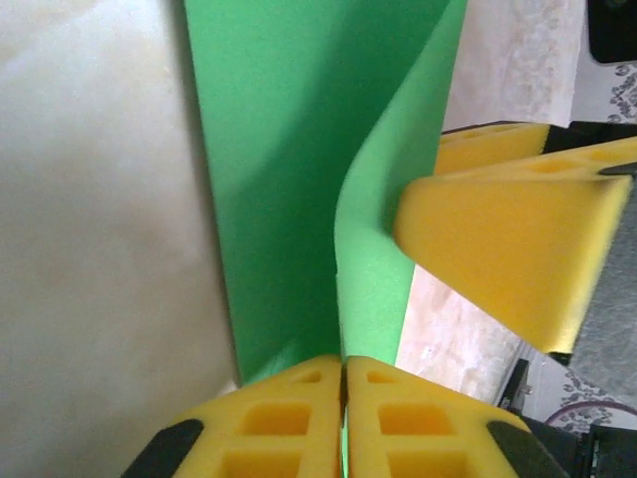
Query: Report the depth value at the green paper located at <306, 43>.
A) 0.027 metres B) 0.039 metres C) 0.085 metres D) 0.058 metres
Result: C) 0.085 metres
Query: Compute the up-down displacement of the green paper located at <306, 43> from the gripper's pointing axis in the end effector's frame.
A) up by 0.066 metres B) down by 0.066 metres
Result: A) up by 0.066 metres
